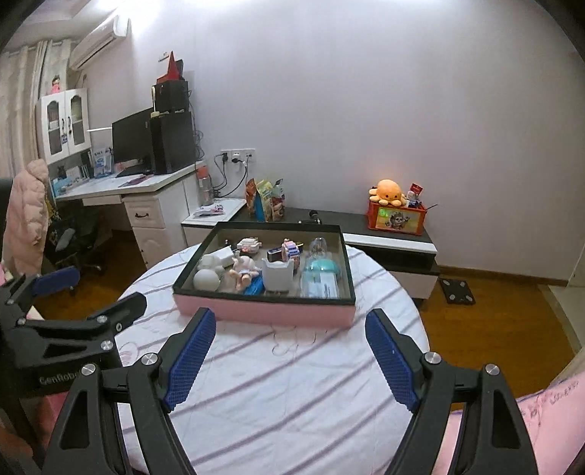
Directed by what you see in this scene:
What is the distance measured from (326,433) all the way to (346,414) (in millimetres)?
34

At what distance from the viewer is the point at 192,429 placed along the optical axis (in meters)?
0.180

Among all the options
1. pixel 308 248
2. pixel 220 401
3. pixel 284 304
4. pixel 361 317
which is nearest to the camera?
pixel 220 401

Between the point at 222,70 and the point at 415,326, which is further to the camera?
the point at 222,70

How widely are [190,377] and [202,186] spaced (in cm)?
150.6

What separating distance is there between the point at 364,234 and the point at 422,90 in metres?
0.944

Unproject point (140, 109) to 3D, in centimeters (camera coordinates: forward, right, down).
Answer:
(136.0, -118.1, -103.3)

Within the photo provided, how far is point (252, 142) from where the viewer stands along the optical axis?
1.369 metres

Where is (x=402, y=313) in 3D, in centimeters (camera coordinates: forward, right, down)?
(34.1, 18.1, 12.3)

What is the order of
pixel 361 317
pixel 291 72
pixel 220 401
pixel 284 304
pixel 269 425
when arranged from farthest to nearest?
pixel 291 72
pixel 361 317
pixel 284 304
pixel 220 401
pixel 269 425

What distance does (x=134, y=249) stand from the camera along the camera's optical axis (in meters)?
1.824

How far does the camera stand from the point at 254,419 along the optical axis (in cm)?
20.3

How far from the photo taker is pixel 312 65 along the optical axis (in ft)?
3.525

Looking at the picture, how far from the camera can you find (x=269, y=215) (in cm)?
133.1

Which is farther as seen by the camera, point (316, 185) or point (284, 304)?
point (316, 185)

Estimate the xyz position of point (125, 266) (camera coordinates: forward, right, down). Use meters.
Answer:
(1.604, -1.405, 0.224)

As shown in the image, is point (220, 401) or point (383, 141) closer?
point (220, 401)

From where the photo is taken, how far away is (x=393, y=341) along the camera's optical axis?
81 millimetres

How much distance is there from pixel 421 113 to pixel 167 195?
4.978 feet

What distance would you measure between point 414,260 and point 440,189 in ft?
1.743

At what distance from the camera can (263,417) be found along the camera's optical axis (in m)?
0.206

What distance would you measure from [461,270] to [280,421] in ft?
5.947

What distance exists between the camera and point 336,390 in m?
0.236
